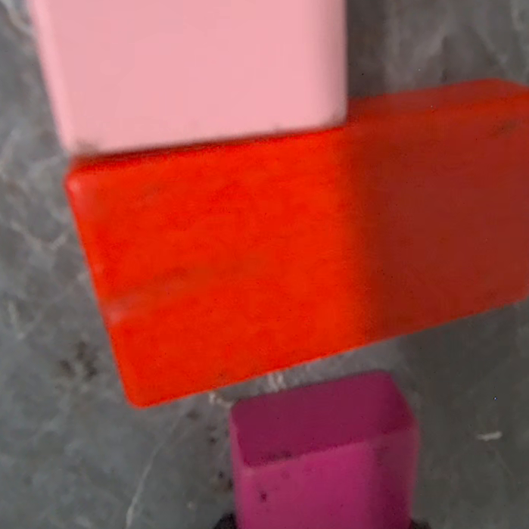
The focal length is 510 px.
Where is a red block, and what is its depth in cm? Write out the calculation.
Position in the image: (269, 253)
Opposite edges: (306, 134), (362, 344)
Apparent size = sqrt((362 - 306)**2 + (344 - 134)**2) = 217 px
Physical size ~ 2.7 cm
Distance = focal length * physical size / apparent size = 510 * 2.7 / 217 = 6.3 cm
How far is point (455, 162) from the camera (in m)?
0.062
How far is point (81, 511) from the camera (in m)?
0.081
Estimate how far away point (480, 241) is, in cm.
6.8
